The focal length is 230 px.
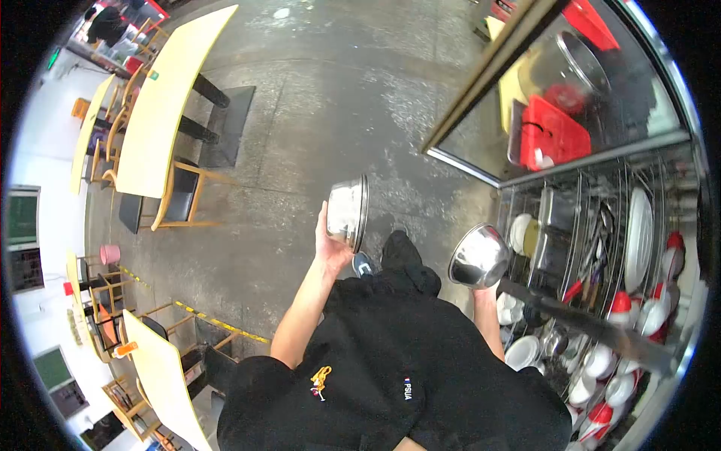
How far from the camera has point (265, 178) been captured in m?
1.45

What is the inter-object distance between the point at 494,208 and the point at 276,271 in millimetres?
1555

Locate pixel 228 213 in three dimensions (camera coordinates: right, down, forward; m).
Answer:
(-0.932, -0.106, 1.428)

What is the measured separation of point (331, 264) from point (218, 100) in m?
1.80

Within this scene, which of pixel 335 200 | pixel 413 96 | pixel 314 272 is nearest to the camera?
pixel 335 200

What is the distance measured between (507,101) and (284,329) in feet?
4.55

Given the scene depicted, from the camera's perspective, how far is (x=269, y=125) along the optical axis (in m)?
1.45

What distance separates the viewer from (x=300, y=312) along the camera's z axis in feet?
1.40

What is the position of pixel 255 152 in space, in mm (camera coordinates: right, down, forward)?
(-756, -541, 1465)

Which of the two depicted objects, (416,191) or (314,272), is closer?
(314,272)

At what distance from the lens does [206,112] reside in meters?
1.45

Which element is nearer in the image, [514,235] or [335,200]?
[335,200]

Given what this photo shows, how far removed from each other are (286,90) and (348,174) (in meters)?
0.84

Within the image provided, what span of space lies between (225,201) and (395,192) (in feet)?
3.83

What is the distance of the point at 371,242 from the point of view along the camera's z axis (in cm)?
143.0

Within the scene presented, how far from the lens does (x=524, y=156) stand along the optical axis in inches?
35.90

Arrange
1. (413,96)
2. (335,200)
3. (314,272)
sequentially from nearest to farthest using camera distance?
(335,200), (314,272), (413,96)

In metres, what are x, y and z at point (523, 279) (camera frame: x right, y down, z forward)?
(1.043, 0.327, 1.188)

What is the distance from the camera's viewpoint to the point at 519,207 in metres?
1.21

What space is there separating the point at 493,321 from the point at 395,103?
1443mm

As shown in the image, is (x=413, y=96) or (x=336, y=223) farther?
(x=413, y=96)

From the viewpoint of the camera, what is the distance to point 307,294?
17.43 inches

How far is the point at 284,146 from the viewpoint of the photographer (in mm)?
1451
